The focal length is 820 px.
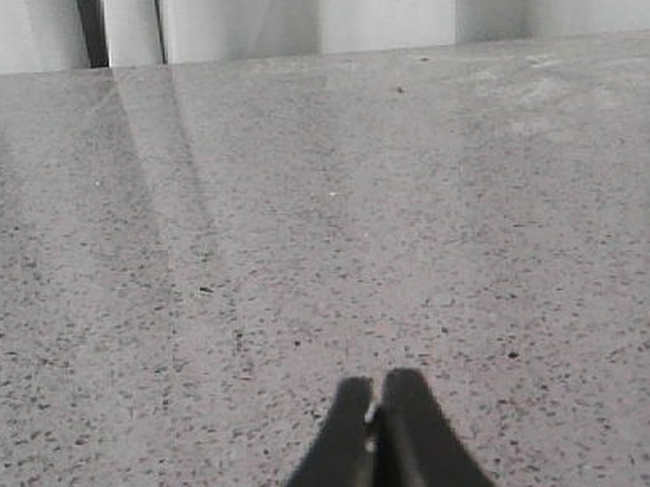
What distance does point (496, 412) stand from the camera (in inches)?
9.82

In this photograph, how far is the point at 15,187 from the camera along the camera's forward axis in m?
0.45

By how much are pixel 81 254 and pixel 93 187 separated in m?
0.08

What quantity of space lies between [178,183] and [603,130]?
231 millimetres

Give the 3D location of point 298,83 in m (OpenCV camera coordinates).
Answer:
(-0.019, -0.113, 0.583)

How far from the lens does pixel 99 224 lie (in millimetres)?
398

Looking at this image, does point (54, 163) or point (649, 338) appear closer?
point (649, 338)

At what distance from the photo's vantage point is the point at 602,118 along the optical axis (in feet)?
1.52

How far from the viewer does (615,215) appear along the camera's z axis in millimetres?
355

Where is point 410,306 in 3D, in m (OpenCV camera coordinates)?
(0.032, 0.023, 0.306)

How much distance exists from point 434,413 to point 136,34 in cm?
60.0

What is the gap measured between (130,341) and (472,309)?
12.4 cm

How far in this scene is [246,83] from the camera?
593 millimetres

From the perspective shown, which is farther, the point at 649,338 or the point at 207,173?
the point at 207,173

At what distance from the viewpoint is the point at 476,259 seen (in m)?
0.33

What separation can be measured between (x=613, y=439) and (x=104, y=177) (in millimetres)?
311

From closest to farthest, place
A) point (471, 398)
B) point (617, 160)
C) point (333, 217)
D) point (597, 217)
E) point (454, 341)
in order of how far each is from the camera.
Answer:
point (471, 398), point (454, 341), point (597, 217), point (333, 217), point (617, 160)

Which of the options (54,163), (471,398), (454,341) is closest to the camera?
(471,398)

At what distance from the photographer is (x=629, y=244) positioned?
0.33m

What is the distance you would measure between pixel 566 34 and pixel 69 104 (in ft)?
1.24

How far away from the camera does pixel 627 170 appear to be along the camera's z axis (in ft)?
1.30

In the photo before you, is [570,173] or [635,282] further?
[570,173]

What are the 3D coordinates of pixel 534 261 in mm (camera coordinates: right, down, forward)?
(84, 7, 326)
